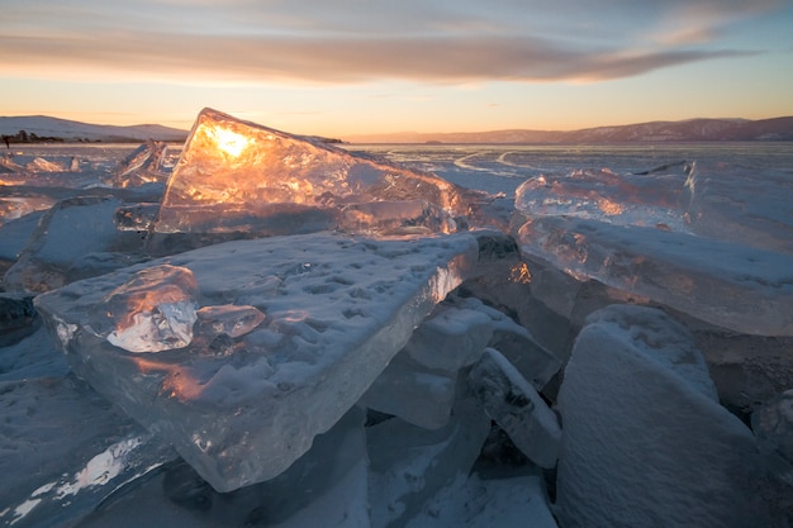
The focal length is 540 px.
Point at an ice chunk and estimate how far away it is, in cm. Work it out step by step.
Pixel: (274, 358)
Endpoints: (107, 396), (475, 260)
Apparent span = √((475 − 107)² + (396 − 260)²) = 392 px
Real span ≈ 90.0 cm
Distance = focal length × real span / apparent span = 540 × 90.0 / 392 = 124.0 cm
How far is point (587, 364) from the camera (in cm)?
146.9
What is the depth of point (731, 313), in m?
1.479
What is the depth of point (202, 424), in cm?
100.4
